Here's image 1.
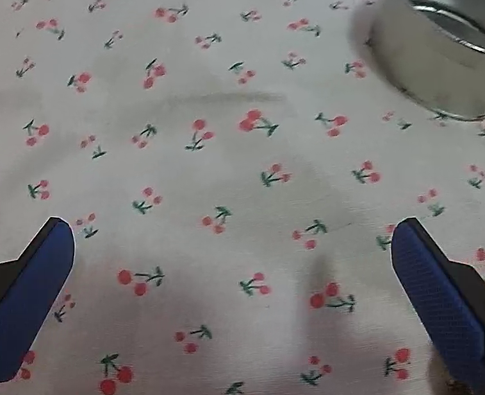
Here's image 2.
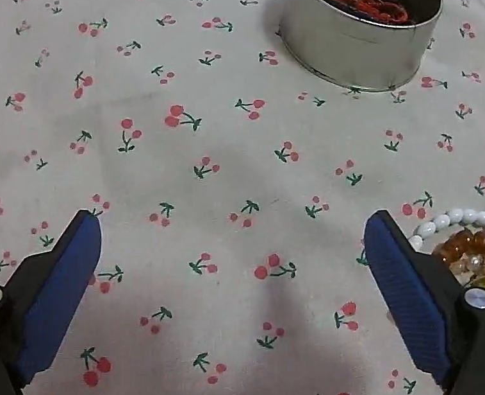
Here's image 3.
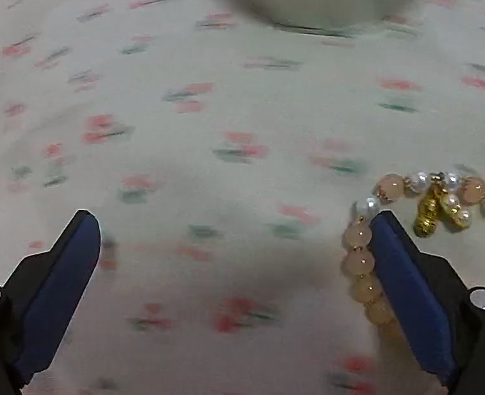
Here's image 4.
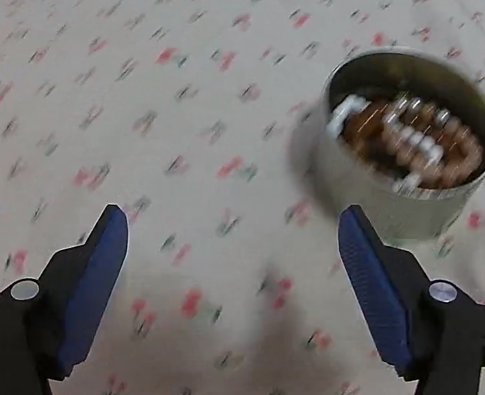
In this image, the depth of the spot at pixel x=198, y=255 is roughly 19.1 centimetres.
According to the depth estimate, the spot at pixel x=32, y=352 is 6.3 centimetres from the camera.
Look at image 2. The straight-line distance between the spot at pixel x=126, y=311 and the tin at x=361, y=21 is 17.7 centimetres.
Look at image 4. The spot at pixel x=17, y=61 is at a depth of 24.4 centimetres.
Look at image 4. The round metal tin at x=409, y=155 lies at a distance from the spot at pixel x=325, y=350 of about 10.2 centimetres.
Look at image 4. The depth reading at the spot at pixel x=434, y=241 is 19.3 centimetres.
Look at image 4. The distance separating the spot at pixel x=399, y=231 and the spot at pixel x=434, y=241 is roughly 2.6 centimetres.
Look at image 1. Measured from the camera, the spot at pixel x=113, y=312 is 15.2 centimetres away.
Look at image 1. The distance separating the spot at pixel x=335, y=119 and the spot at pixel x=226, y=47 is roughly 7.1 centimetres.
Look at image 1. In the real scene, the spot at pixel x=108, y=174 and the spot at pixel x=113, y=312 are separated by 6.7 centimetres, point to point.
